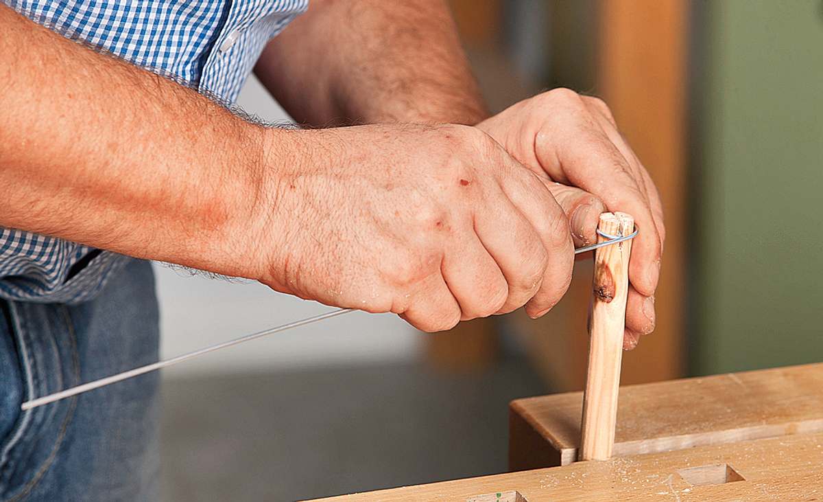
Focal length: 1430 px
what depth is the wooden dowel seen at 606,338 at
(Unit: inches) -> The depth is 23.1 in.
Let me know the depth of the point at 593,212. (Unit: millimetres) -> 584 mm, roughly.
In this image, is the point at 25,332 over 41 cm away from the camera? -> yes
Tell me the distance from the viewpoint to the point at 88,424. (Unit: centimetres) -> I'd say 71.3 cm.
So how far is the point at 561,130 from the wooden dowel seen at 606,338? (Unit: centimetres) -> Best guess: 9.5 cm.
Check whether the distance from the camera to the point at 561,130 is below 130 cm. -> yes
